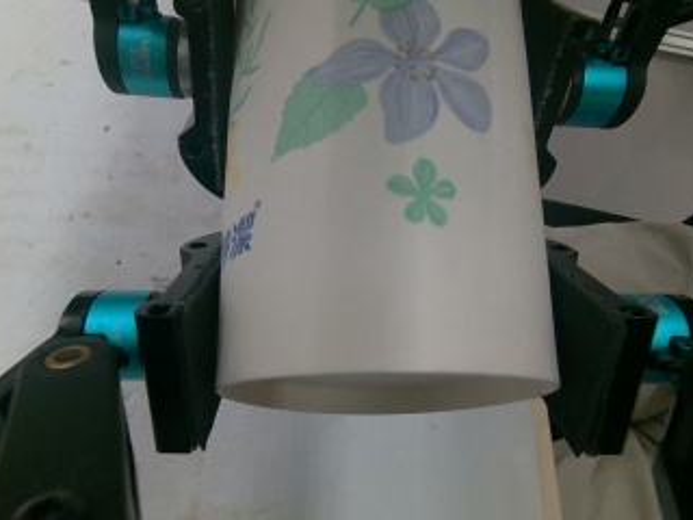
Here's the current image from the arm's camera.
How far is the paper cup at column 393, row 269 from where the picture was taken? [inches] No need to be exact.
2 inches

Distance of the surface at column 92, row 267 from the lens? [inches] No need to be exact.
8 inches

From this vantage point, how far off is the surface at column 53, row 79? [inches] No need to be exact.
9 inches

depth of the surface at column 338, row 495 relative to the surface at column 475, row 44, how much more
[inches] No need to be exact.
5 inches

